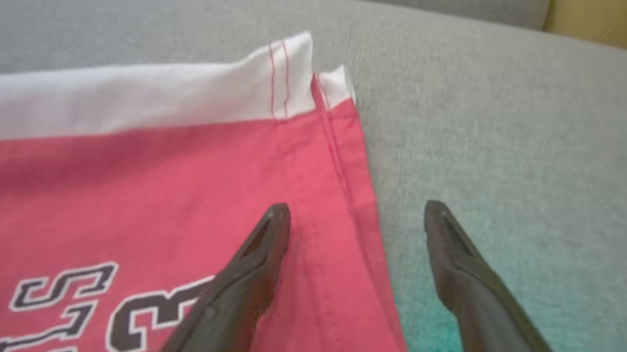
<question>Please tell me the depth of the red cloth seen at <121, 199> as seen from the camera. No need to be exact.</question>
<answer>About 12 cm</answer>
<question>Please tell me the depth of the spot at <163, 308> as seen from the camera. No need to be exact.</question>
<answer>About 9 cm</answer>
<question>Please tell me the depth of the spot at <441, 28> as seen from the camera. No need to be exact.</question>
<answer>About 18 cm</answer>
<question>Please tell me the depth of the spot at <339, 210> as seen from the camera. No need to be exact.</question>
<answer>About 11 cm</answer>
<question>Please tell me the depth of the spot at <424, 72> as seen from the camera. No need to be exact.</question>
<answer>About 16 cm</answer>
